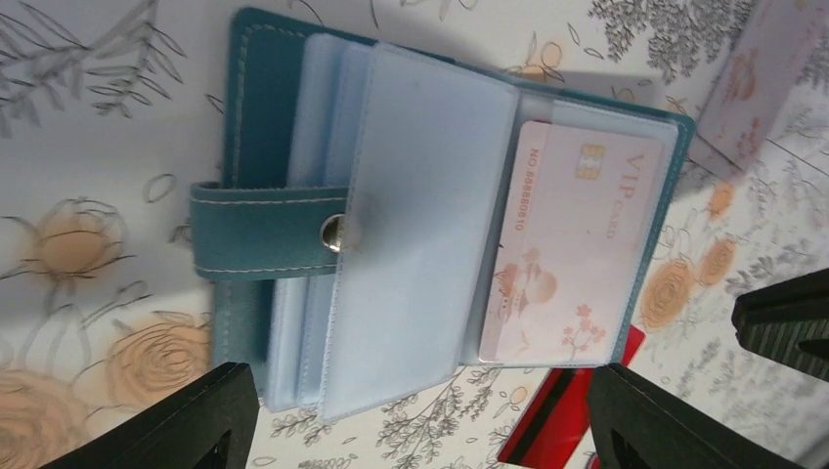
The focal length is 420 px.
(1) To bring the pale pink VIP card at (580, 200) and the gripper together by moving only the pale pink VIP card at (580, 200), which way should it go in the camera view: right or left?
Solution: left
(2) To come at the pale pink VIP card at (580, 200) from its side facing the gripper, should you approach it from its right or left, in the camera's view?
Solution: left
